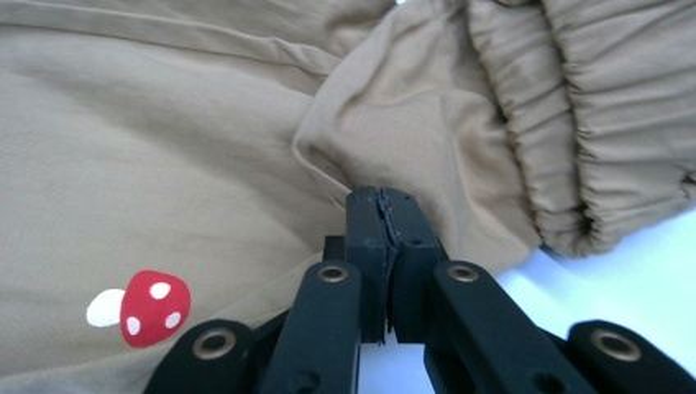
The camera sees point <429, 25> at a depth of 15.5 cm.
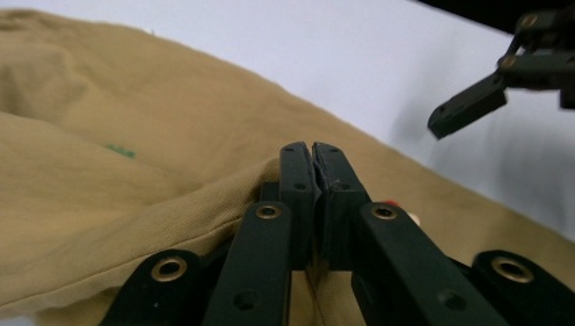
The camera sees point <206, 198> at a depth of 12.7 cm.
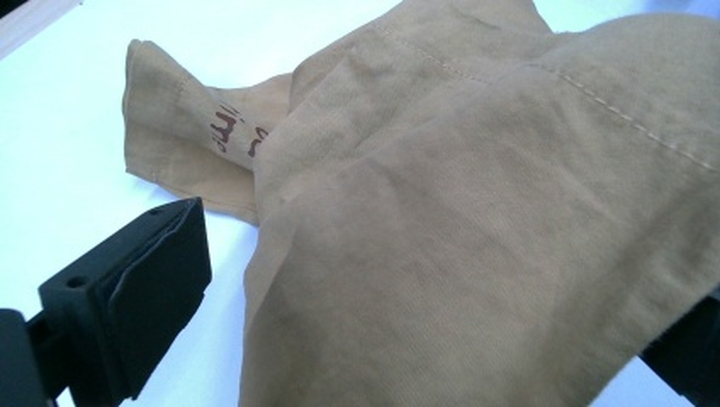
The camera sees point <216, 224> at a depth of 18.1 cm.
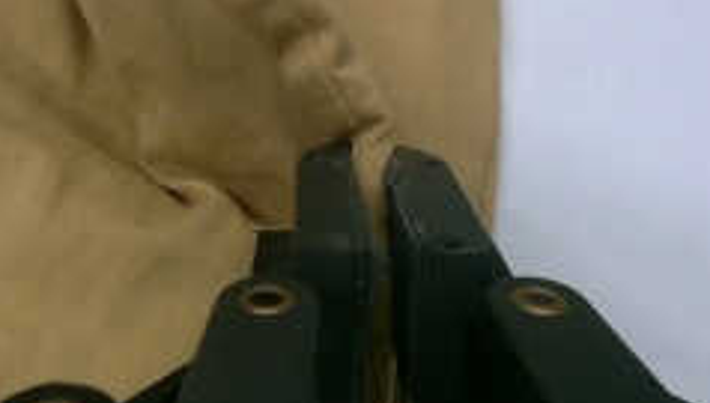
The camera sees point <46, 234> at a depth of 10.7 cm.
